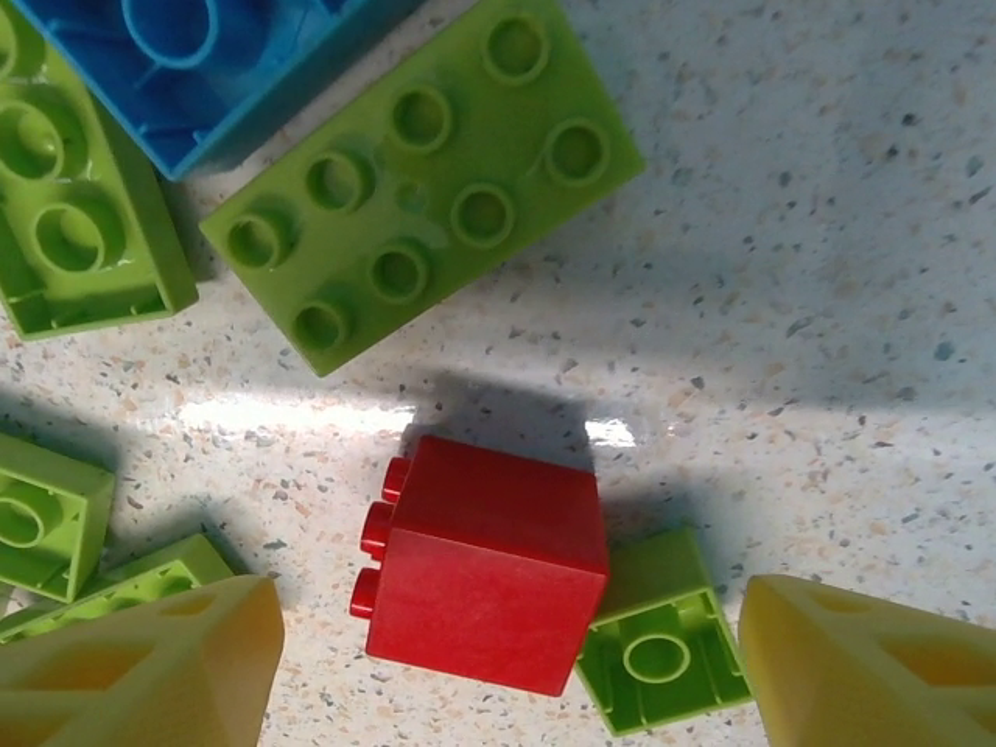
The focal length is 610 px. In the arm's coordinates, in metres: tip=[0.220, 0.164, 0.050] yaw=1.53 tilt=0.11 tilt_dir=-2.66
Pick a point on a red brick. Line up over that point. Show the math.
Red brick: pixel (486, 564)
Going straight down, the gripper lands at: (512, 553)
Offset right in the picture ≈ -0.005 m
Offset up in the picture ≈ -0.002 m
Picture right, in the arm's axes = (cos(yaw), sin(yaw)) = (cos(1.53), sin(1.53)) = (0.041, 0.999)
Picture up, in the arm's axes = (-sin(yaw), cos(yaw)) = (-0.999, 0.041)
Move = offset right · picture right + offset up · picture up = -0.005 · (0.041, 0.999) + (-0.002) · (-0.999, 0.041) = (0.002, -0.005) m
New position = tip + move = (0.220, 0.164) + (0.002, -0.005) = (0.222, 0.159) m
Distance to move = √(0.002² + (-0.005)²) = 0.005 m
Lined up already (within 0.02 m)? 0.005 < 0.02, so yes
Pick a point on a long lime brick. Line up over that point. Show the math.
Long lime brick: pixel (422, 187)
Going straight down, the gripper lands at: (512, 553)
Offset right in the picture ≈ -0.013 m
Offset up in the picture ≈ 0.060 m
Picture right, in the arm's axes = (cos(yaw), sin(yaw)) = (cos(1.53), sin(1.53)) = (0.041, 0.999)
Picture up, in the arm's axes = (-sin(yaw), cos(yaw)) = (-0.999, 0.041)
Move = offset right · picture right + offset up · picture up = -0.013 · (0.041, 0.999) + 0.060 · (-0.999, 0.041) = (-0.060, -0.011) m
New position = tip + move = (0.220, 0.164) + (-0.060, -0.011) = (0.160, 0.153) m
Distance to move = √((-0.060)² + (-0.011)²) = 0.061 m
Lined up already (within 0.02 m)? 0.061 ≥ 0.02, so no
